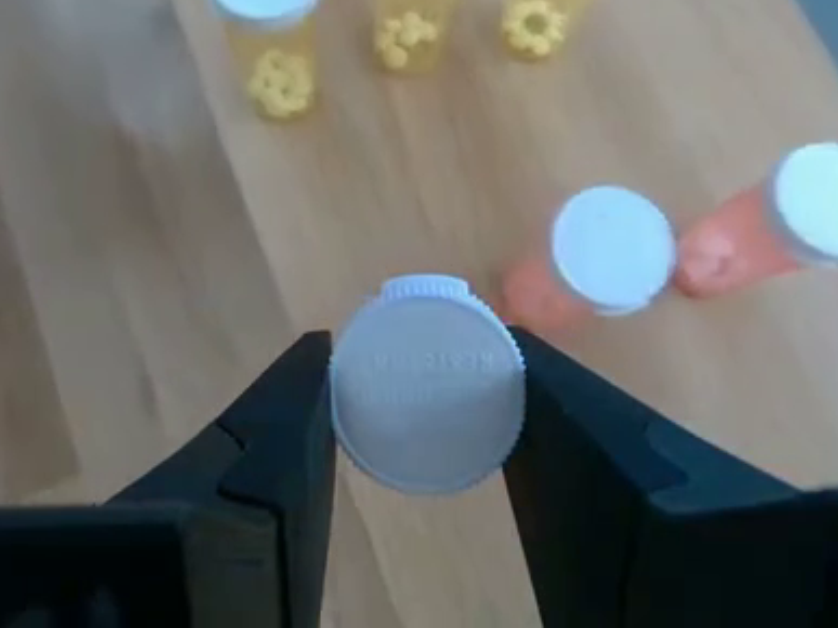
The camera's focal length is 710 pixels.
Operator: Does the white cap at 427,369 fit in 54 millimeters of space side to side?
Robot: Yes.
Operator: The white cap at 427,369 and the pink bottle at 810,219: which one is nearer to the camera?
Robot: The white cap.
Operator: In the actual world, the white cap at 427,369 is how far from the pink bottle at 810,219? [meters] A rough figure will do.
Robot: About 0.11 meters.
